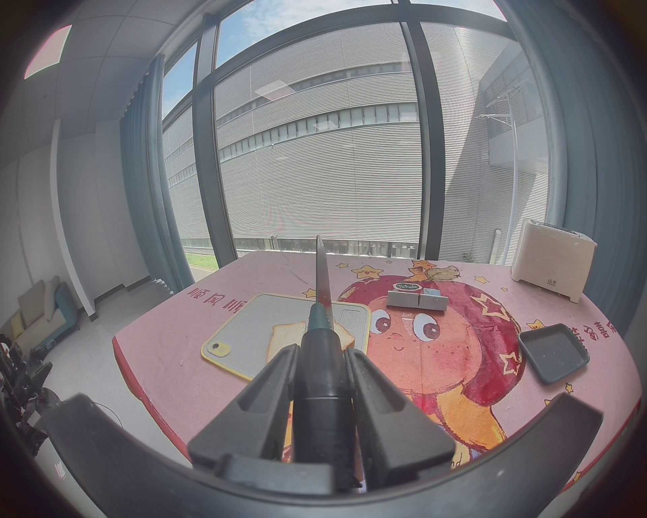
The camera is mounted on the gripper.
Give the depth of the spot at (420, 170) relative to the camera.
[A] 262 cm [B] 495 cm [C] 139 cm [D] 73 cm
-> D
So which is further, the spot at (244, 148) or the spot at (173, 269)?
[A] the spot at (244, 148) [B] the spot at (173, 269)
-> B
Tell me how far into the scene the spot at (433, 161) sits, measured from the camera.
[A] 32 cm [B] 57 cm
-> B
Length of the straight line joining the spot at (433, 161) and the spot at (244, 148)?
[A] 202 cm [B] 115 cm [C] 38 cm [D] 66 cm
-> B
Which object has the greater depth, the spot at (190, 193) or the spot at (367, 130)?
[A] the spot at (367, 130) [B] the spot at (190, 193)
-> B
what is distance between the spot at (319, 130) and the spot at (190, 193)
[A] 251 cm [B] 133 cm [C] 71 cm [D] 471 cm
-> B
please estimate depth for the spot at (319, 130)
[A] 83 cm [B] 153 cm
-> A
